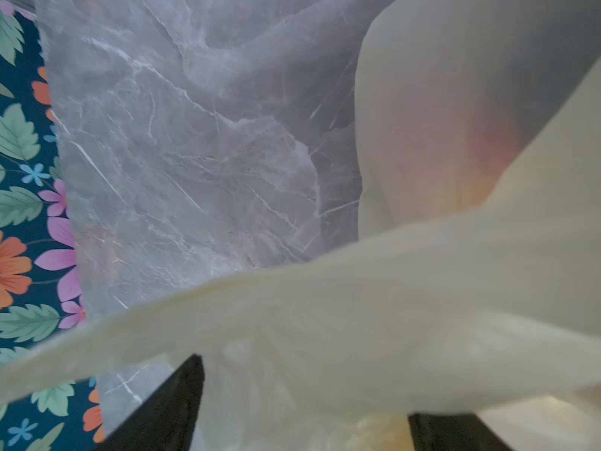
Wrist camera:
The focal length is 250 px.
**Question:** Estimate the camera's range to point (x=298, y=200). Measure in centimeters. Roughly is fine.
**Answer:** 18 cm or so.

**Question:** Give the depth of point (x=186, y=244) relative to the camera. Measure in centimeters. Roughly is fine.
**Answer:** About 24 cm from the camera.

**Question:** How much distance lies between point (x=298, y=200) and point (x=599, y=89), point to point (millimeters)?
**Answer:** About 155 mm apart.

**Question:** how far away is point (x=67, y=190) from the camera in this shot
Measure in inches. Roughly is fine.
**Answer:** Around 14 in.

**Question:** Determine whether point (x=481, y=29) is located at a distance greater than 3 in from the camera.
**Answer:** Yes

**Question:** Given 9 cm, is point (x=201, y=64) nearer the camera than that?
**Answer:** No

